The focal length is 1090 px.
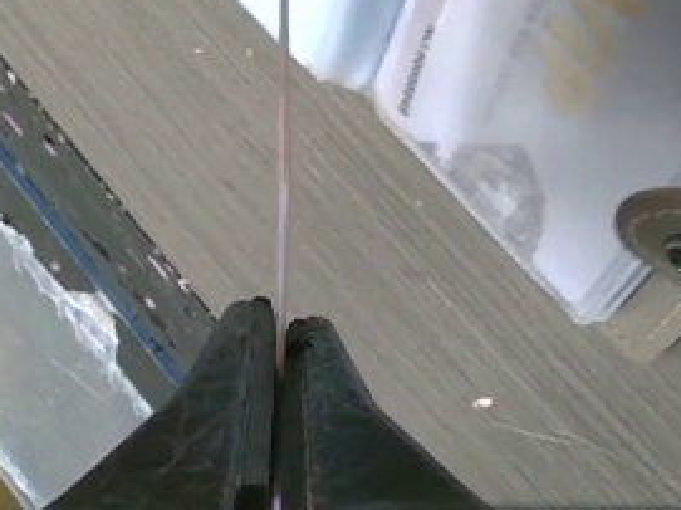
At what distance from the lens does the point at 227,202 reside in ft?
1.007

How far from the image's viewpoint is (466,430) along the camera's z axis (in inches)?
10.71

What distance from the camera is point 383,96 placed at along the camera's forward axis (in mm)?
208

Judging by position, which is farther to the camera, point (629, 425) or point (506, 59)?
point (629, 425)

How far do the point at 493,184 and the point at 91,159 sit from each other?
209 millimetres

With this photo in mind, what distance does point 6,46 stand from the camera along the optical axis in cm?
37.5

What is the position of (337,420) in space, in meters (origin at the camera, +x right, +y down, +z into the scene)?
(0.000, 0.015, 0.102)

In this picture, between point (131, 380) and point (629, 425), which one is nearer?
point (629, 425)

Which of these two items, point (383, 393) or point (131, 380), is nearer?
point (383, 393)

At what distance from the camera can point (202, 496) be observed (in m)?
0.084

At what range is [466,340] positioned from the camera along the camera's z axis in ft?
0.821

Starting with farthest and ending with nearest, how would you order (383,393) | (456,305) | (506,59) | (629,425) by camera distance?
(383,393)
(456,305)
(629,425)
(506,59)

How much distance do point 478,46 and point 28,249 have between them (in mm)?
332

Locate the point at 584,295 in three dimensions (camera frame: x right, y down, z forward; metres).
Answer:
(0.042, 0.007, 0.192)

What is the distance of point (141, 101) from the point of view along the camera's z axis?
12.40 inches

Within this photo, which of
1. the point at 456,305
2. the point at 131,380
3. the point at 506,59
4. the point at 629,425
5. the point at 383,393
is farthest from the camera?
the point at 131,380

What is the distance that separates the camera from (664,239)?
0.142m

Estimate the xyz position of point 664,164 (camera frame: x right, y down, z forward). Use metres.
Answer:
(0.048, -0.014, 0.162)

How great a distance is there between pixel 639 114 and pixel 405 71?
0.050 metres

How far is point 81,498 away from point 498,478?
0.659 ft

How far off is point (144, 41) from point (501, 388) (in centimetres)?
13.3

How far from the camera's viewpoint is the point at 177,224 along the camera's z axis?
1.123 ft
